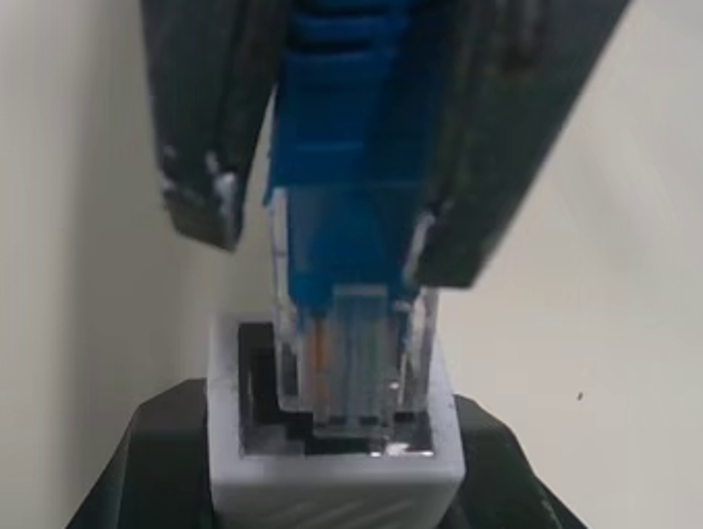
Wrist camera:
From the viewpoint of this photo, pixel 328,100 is 0.06 m away.
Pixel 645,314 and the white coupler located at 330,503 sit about 0.07 m from each other.
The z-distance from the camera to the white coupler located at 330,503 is 0.07 m.
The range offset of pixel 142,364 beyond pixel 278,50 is 0.05 m.
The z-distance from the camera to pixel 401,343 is 0.06 m.
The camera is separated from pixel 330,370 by 0.06 m.
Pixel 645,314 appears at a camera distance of 0.12 m.
